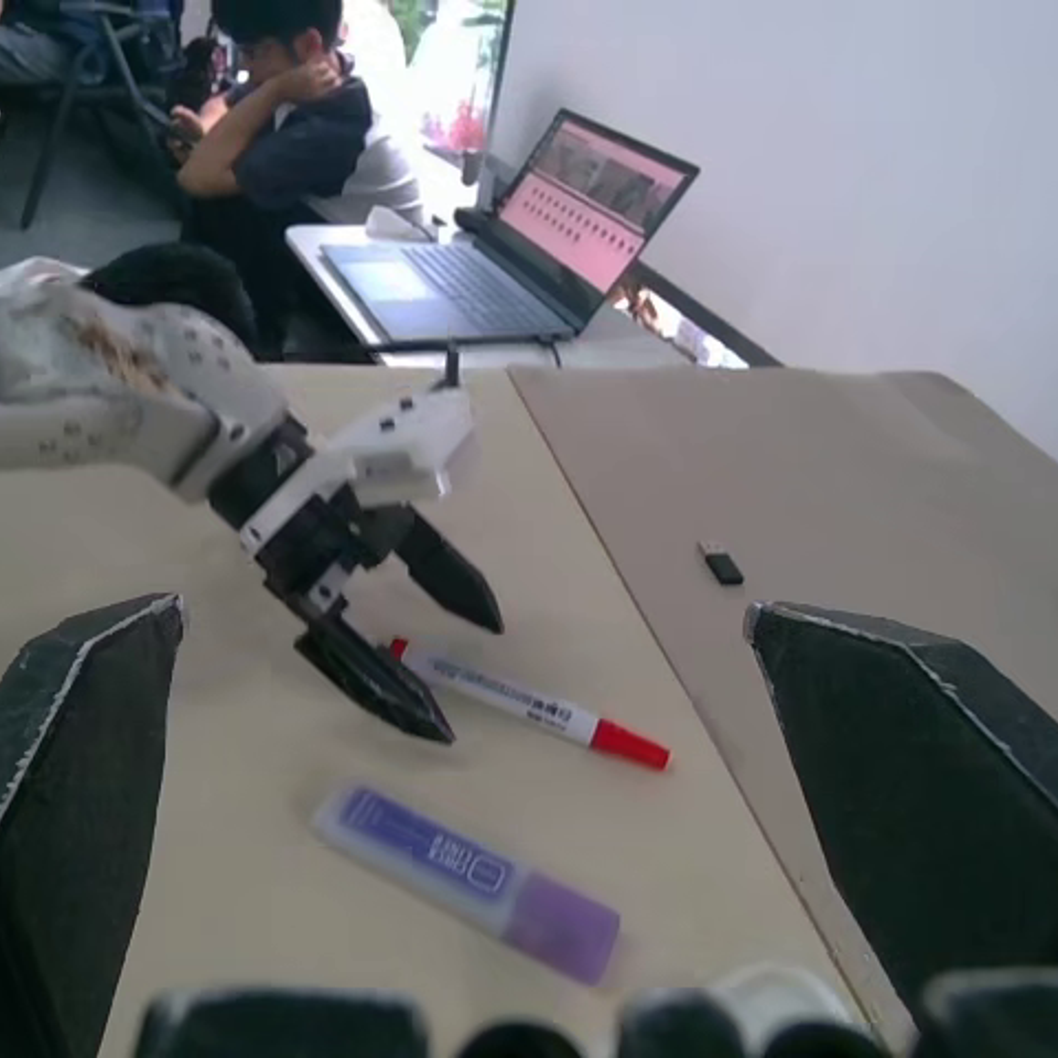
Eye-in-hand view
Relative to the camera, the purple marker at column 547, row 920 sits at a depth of 29.6 cm.
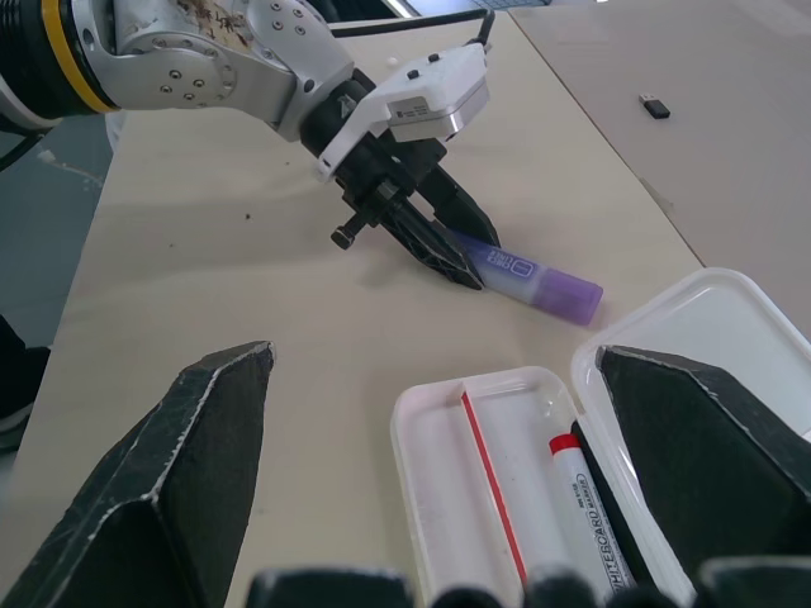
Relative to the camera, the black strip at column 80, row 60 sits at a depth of 23.8 cm.
